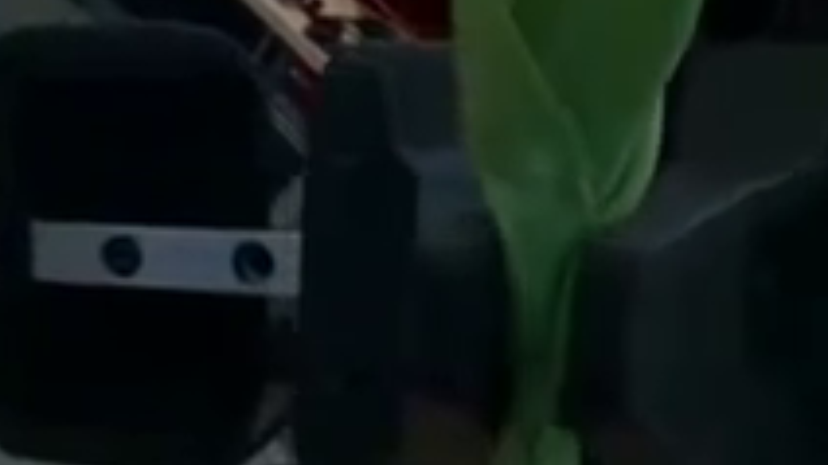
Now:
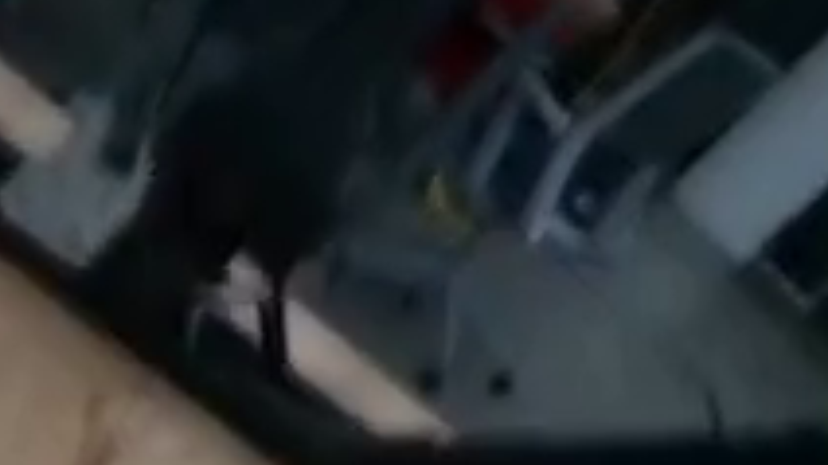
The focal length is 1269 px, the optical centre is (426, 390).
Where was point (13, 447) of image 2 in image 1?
out of view
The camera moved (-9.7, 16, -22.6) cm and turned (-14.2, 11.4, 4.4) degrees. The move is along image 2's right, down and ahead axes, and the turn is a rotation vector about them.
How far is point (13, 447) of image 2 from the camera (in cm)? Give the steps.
Match in image 1: out of view, so can't triangulate
Depth ≈ 52.9 cm
